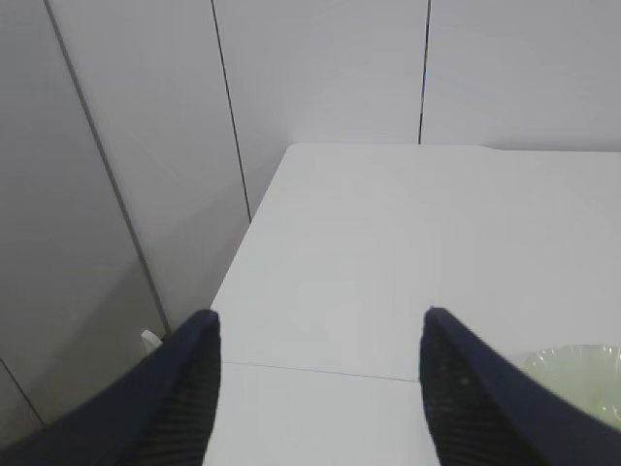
Query: From this vantage point, how far off is pixel <327, 61>? (Unit: centimeters) Number only.
Result: 95.1
Query: How far from pixel <327, 61> is pixel <164, 197>? (Unit: centimeters) Number only.
Result: 54.7
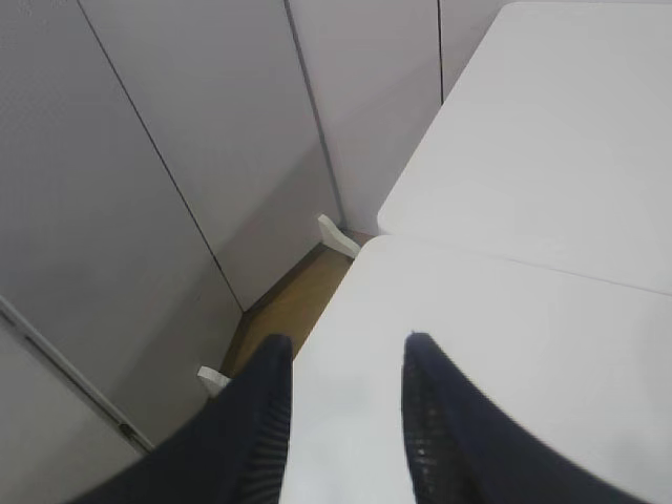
Query: From this vantage point, how far off is pixel <602, 127>? (Unit: centimeters) Number only.
Result: 59.5
Query: How far from pixel <457, 35> is pixel <86, 179>? (Unit: centimeters) Number only.
Result: 70.0
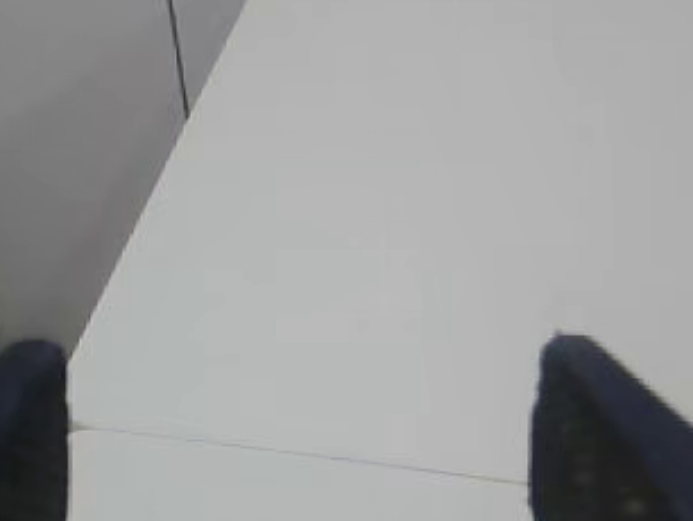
Query: From this vantage point, how far off is pixel <574, 270>? (Unit: centimeters) Number only.
Result: 65.7
Query: How far from pixel <574, 270> is pixel <657, 44>? (Unit: centimeters) Number only.
Result: 27.5
